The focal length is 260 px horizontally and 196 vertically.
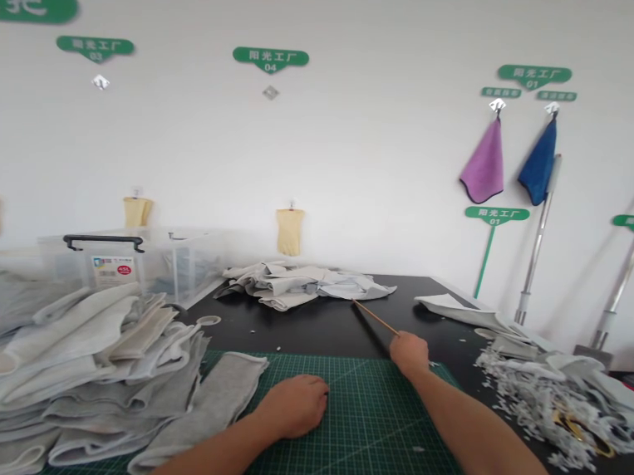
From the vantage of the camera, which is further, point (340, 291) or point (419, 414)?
point (340, 291)

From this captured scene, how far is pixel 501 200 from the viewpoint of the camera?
125.9 centimetres

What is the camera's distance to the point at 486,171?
1.190 m

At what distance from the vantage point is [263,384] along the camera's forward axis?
44.0 centimetres

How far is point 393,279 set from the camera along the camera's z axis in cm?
122.1

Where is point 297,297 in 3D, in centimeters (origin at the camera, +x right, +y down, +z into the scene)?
(-6.4, 27.2, 84.5)

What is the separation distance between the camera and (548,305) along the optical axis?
1.438m

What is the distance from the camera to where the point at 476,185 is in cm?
122.3

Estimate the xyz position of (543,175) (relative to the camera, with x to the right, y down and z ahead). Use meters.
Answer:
(1.078, -0.390, 1.213)

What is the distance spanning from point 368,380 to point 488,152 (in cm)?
132.9

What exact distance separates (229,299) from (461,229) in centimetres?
119.3

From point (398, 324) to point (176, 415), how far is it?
0.696 metres

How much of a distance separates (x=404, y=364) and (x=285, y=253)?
38.30 inches

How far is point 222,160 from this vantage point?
1.231 meters

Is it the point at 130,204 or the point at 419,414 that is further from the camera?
the point at 130,204

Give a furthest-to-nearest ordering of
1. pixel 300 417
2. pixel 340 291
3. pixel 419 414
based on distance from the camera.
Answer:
pixel 340 291, pixel 419 414, pixel 300 417

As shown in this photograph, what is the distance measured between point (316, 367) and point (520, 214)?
140.1cm

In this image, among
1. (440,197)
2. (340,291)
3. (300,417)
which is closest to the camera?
(300,417)

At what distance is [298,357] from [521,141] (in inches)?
58.41

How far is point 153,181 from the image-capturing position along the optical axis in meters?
1.289

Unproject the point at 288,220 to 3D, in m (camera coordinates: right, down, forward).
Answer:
(-0.146, -0.111, 1.300)

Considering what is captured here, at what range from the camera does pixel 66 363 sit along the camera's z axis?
0.328m
